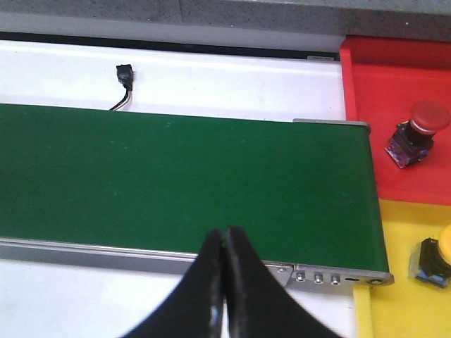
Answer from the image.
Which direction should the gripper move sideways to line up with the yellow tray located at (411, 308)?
right
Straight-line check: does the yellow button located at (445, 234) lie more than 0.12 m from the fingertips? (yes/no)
yes
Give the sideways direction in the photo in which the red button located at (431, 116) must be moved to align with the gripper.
left
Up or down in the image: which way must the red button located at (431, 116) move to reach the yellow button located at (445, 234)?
down
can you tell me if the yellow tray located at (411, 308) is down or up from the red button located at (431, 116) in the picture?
down
